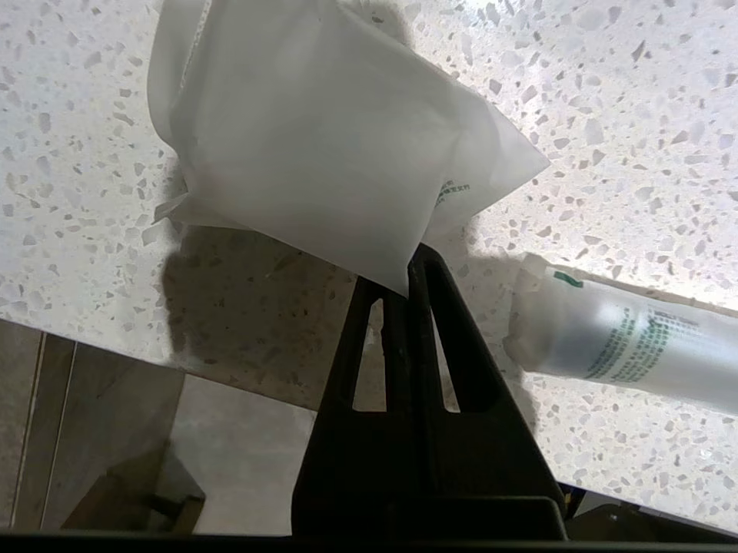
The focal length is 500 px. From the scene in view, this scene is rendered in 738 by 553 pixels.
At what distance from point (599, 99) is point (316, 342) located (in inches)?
4.46

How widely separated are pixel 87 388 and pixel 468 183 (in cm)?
61.2

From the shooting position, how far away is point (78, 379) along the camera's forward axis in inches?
21.90

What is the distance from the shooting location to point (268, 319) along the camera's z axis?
162 millimetres

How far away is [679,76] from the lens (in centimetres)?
14.5

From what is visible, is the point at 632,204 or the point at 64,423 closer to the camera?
the point at 632,204

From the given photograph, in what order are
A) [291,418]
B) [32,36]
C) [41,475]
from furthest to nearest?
[291,418]
[41,475]
[32,36]

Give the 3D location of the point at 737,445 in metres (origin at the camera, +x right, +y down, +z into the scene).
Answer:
(0.131, 0.060, 0.177)

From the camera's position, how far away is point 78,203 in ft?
0.496

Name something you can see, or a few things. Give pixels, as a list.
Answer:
- white sachet [320,130]

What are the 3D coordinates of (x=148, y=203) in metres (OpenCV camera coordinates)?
(-0.068, -0.022, 0.152)

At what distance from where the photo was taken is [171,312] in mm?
161

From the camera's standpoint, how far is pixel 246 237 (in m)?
0.155

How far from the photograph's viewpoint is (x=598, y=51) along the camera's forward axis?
142 millimetres

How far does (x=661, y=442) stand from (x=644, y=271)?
0.065m

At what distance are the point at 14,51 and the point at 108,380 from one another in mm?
610

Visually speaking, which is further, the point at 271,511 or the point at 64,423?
the point at 271,511

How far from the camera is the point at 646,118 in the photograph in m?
0.147
